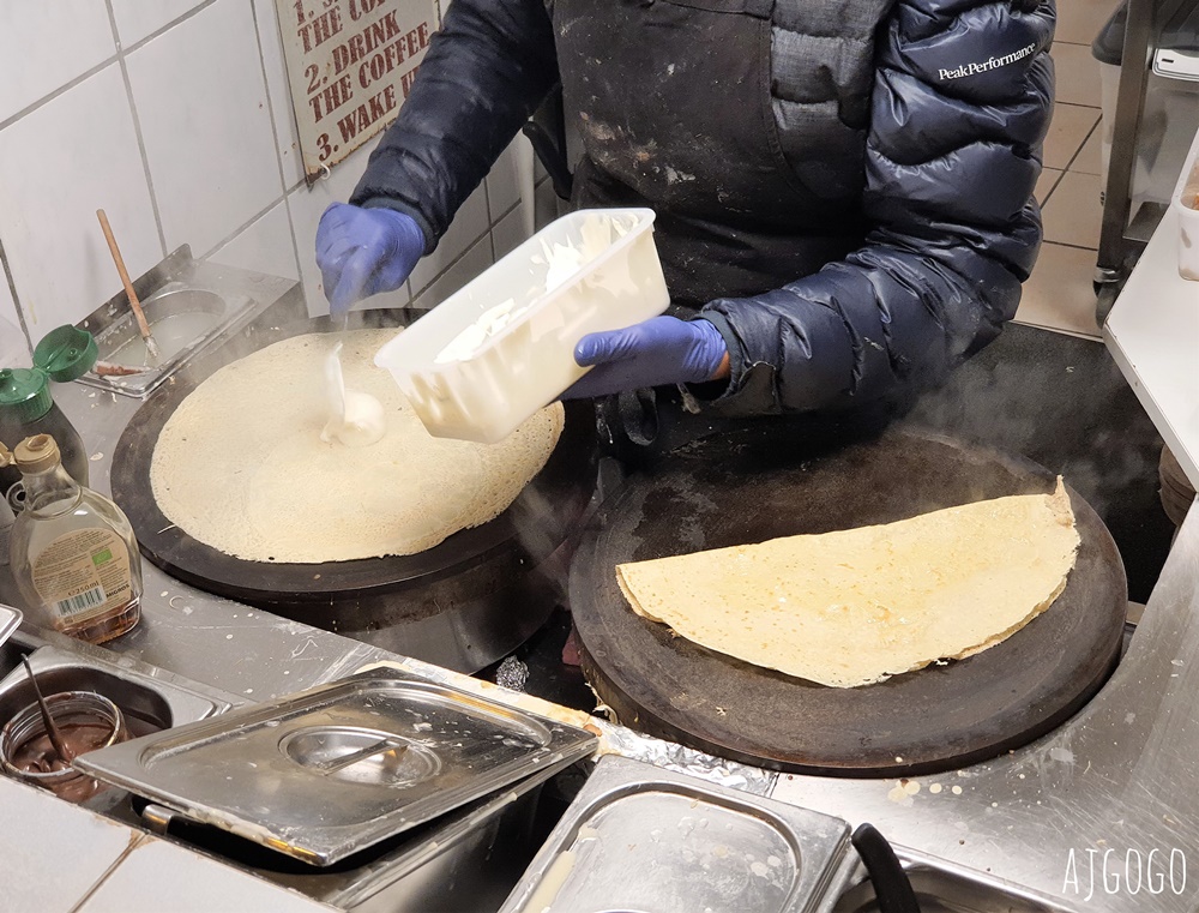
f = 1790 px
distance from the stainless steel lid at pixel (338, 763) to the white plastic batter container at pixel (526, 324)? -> 35.2 cm
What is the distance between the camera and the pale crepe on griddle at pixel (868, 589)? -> 135.0 cm
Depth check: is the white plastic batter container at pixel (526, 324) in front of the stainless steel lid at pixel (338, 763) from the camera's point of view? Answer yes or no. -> No
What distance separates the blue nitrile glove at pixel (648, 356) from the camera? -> 136.8 cm
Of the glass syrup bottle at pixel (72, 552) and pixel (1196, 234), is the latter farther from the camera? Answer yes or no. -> Yes
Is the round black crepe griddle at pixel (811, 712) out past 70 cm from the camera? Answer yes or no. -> Yes
